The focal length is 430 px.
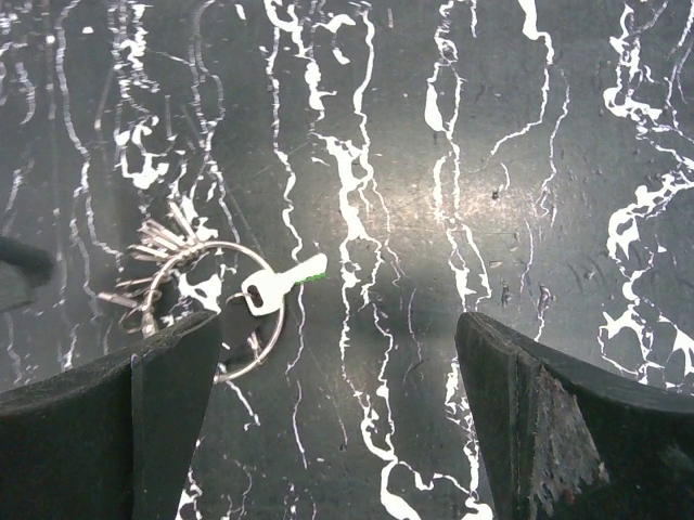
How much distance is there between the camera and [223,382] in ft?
0.868

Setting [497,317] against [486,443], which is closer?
[486,443]

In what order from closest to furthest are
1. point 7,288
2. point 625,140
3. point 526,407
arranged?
point 526,407 → point 7,288 → point 625,140

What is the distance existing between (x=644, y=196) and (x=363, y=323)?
17.2 centimetres

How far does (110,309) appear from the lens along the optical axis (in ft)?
0.896

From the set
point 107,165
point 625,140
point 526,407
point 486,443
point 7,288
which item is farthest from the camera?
point 107,165

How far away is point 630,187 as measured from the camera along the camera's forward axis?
0.767 feet

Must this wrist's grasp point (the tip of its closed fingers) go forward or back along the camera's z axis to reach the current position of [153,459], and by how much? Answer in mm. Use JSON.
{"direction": "back", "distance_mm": 57}

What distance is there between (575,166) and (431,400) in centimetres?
15.6

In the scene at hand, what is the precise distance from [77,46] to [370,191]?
0.213 meters

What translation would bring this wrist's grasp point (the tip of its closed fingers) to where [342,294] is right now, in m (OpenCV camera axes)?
(0.005, 0.001, 0.105)

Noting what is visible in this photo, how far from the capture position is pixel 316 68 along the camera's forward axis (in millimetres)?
254

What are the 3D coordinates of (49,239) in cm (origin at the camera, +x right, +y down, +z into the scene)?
(-19.6, -1.6, 27.8)

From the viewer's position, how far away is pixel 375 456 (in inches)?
9.99

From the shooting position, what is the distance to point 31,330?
280 mm

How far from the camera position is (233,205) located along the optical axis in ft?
0.859

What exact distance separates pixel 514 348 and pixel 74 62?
315 mm

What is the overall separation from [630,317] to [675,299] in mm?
25

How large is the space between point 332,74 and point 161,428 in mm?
220

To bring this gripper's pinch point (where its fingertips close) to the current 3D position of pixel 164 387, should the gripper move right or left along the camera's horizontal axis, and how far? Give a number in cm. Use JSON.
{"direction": "left", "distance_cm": 3.5}

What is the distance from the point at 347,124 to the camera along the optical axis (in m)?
0.252

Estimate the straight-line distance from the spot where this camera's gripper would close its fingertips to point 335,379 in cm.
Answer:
11.9

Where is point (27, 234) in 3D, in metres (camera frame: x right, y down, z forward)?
(-0.212, -0.020, 0.279)

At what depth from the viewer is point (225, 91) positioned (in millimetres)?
261

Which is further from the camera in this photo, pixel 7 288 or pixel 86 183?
pixel 86 183

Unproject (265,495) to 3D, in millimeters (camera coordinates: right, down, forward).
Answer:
(-51, 144, 263)
